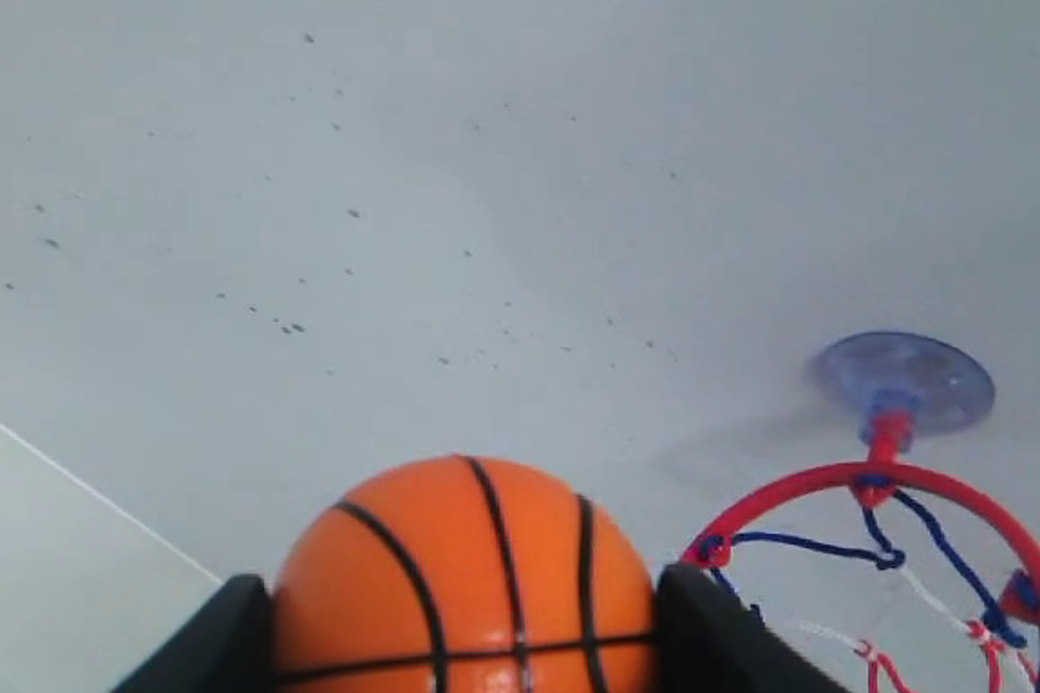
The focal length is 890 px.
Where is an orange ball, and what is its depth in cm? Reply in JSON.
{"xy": [467, 659], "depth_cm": 9.5}
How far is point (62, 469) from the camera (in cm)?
72.9
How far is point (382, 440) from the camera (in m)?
0.39
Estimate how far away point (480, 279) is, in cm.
26.6
